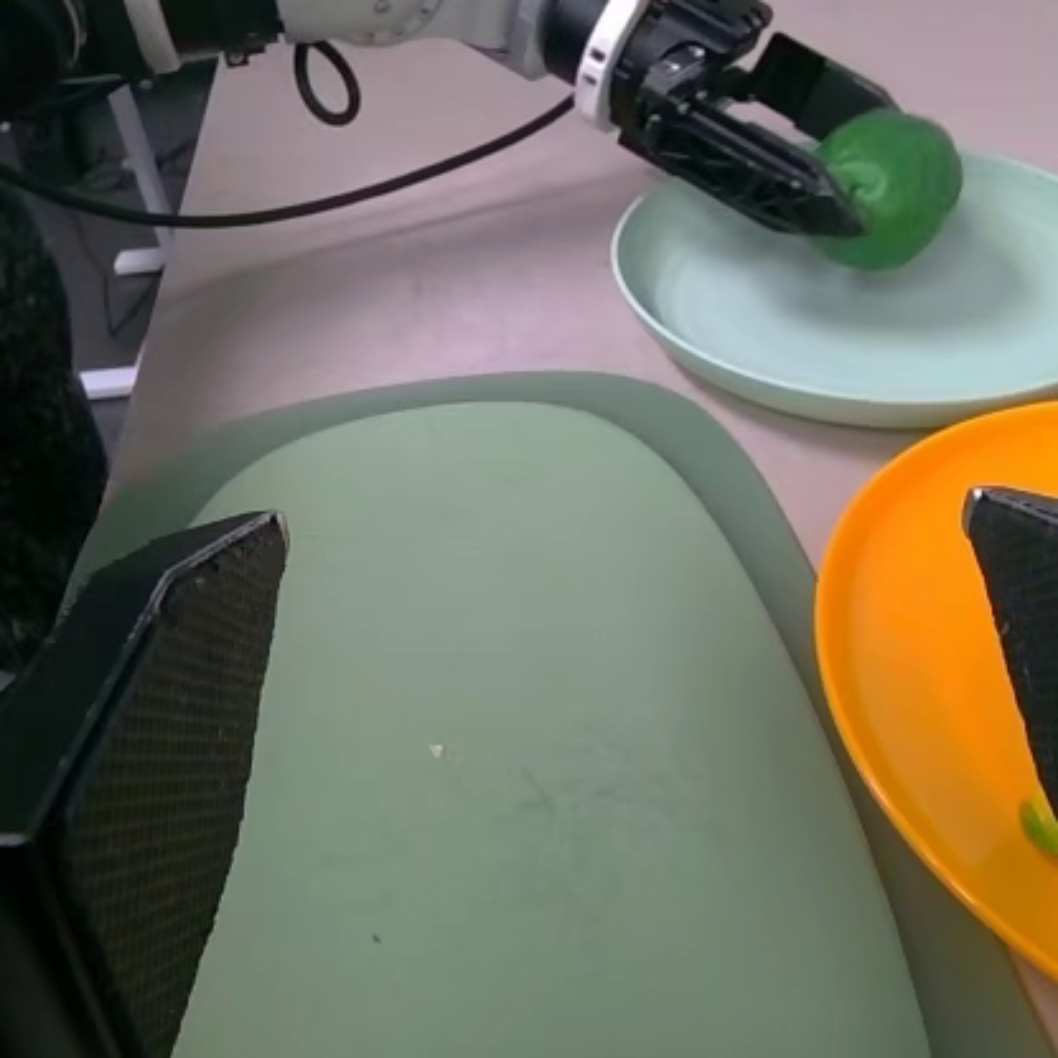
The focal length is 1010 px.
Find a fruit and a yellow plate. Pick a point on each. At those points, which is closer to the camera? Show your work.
Fruit: at (891, 161), depth: about 34.3 cm
Yellow plate: at (909, 647), depth: about 24.8 cm
Depths: 24.8 < 34.3
Closer: yellow plate
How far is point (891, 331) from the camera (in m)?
0.358
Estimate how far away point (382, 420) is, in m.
0.339
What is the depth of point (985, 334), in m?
0.353
